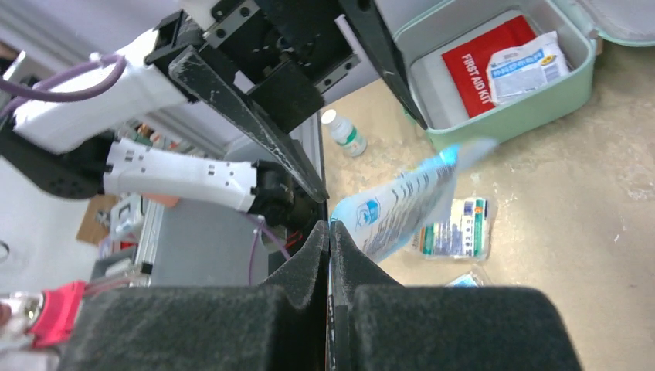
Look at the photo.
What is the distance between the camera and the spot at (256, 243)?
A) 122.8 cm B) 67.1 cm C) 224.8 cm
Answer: B
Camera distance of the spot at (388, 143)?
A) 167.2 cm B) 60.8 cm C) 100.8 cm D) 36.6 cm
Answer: B
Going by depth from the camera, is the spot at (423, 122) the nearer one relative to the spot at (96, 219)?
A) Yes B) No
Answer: A
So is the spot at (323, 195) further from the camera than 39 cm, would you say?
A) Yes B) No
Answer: B
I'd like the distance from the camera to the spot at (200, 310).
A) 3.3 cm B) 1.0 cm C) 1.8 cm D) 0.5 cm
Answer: A
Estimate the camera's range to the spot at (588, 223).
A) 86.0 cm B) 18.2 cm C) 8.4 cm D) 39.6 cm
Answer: D
